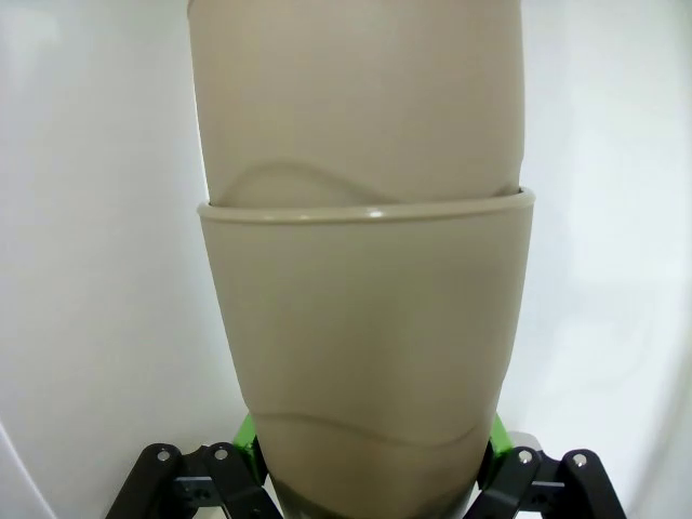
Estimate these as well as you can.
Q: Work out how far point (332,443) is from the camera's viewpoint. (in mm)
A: 76 mm.
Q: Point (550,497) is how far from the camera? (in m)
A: 0.080 m.
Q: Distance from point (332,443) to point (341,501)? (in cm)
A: 2.2 cm.
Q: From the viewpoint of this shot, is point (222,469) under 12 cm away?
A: Yes.
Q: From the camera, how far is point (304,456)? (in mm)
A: 81 mm.
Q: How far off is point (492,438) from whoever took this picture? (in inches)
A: 4.0 in.
